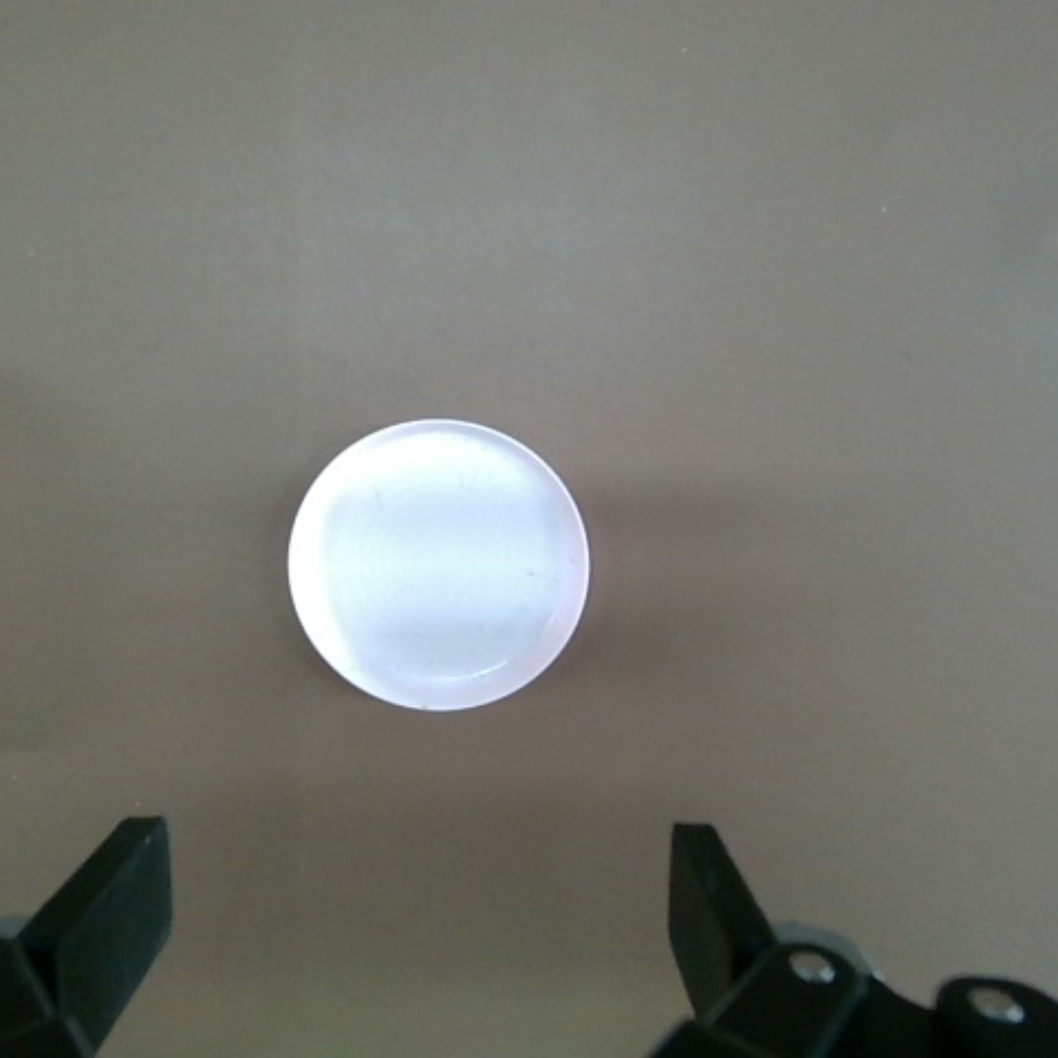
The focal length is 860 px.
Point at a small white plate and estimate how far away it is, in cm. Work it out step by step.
Pixel: (439, 541)
Edges: (289, 564), (587, 564)
Size in the image = 587 - 289 = 298 px
Physical size: about 18.5 cm
Distance = focal length * physical size / size in the image = 860 * 18.5 / 298 = 53.4 cm
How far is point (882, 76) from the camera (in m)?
0.488
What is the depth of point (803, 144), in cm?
49.5
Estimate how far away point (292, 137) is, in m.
0.494
